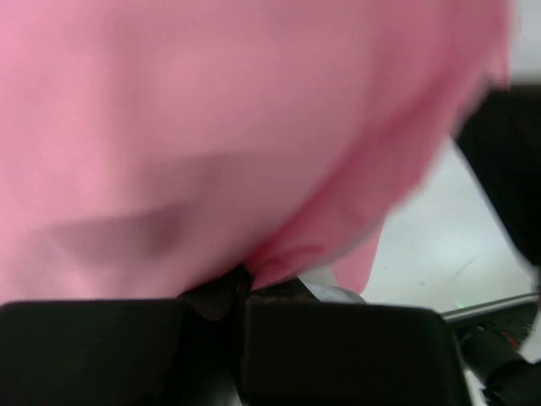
[INFO] depth at the spot at (475,348): 429 mm.
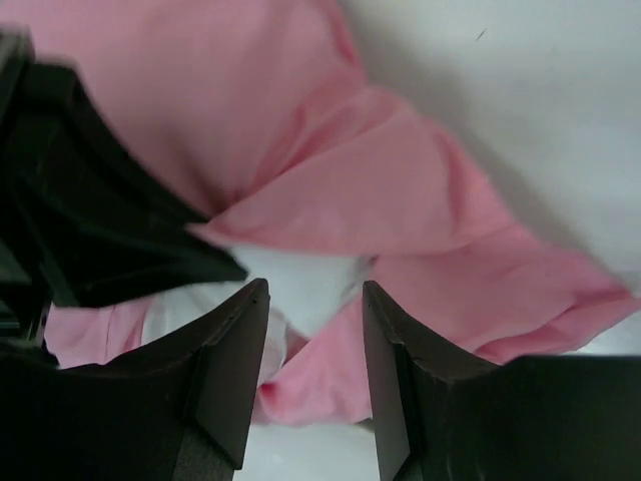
[INFO] depth at the spot at (396,177): 213 mm.
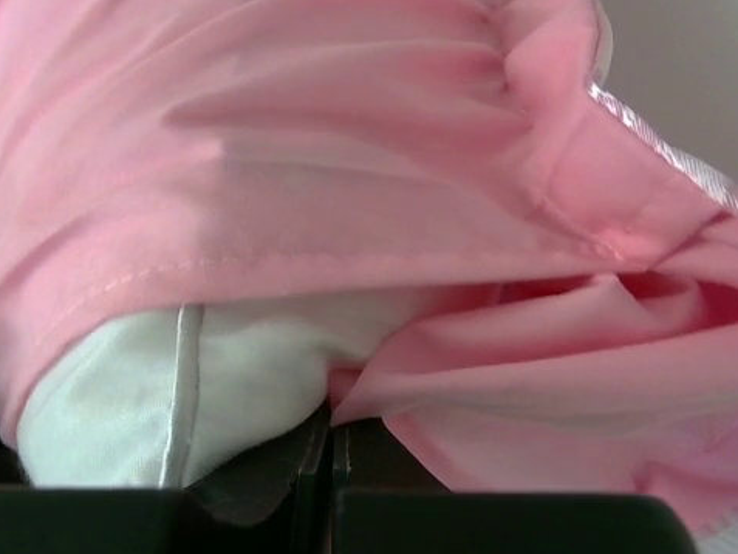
[INFO] depth at the spot at (293,477): 80 mm.
